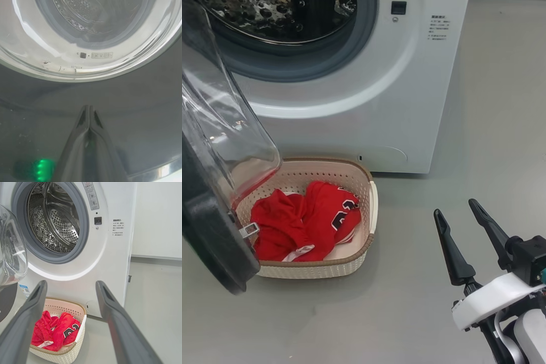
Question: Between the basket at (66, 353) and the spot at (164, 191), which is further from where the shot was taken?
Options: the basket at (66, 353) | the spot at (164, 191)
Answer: the spot at (164, 191)

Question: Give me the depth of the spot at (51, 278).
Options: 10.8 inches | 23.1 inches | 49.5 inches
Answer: 23.1 inches

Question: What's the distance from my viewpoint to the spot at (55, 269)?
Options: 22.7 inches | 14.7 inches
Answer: 22.7 inches

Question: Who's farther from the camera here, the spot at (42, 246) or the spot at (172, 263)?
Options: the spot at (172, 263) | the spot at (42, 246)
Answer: the spot at (172, 263)

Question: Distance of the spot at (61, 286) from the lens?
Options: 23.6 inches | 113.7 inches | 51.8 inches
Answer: 23.6 inches

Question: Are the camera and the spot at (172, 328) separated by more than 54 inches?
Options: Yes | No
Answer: No

